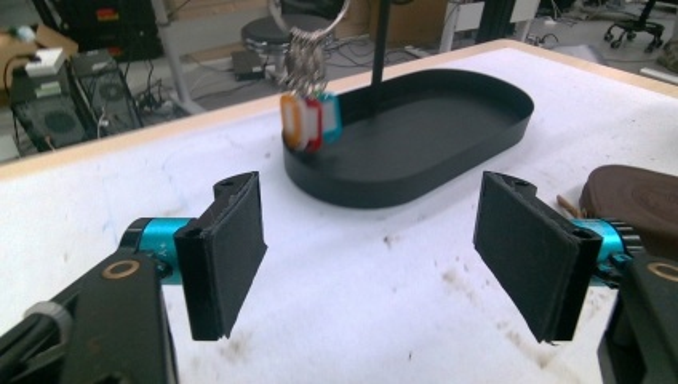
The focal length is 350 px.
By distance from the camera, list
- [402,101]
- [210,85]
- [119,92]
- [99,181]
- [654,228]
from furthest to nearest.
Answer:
[210,85], [119,92], [402,101], [99,181], [654,228]

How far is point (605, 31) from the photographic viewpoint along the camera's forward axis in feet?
9.414

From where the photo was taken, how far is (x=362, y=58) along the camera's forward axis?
236.9 cm

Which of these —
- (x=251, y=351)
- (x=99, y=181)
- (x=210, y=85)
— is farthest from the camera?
(x=210, y=85)

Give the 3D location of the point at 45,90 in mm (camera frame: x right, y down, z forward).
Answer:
(-983, -340, 1152)

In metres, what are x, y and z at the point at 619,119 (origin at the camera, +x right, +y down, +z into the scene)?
(0.337, -0.087, 0.413)

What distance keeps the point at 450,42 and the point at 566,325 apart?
2.373m

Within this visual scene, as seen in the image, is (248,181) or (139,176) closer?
(248,181)

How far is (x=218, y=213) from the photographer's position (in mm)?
80

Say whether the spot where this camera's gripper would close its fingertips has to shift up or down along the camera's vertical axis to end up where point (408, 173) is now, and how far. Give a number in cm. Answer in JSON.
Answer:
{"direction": "up", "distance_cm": 2.5}

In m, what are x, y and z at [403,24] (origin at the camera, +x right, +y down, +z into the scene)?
(0.459, -1.191, 2.465)

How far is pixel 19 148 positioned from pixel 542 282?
1.650 meters

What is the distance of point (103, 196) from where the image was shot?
0.982ft

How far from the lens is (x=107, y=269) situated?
0.214 feet

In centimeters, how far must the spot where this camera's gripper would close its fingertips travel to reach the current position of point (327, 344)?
11.9

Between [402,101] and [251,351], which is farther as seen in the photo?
[402,101]

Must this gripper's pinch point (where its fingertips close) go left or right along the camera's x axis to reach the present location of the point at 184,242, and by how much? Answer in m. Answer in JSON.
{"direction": "left", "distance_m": 0.041}

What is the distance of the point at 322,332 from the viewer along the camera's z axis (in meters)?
0.205

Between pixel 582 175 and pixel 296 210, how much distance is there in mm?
270

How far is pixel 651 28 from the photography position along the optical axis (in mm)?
2560

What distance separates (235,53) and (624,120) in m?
2.296

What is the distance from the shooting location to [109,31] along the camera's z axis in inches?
85.27

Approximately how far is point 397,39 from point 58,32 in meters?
2.186

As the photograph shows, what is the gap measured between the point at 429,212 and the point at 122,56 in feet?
8.705

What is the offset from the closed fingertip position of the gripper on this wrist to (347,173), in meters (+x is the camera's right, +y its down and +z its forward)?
(-0.002, -0.024, 0.209)

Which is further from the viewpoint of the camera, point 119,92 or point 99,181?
point 119,92

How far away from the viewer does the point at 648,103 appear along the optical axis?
44.8 cm
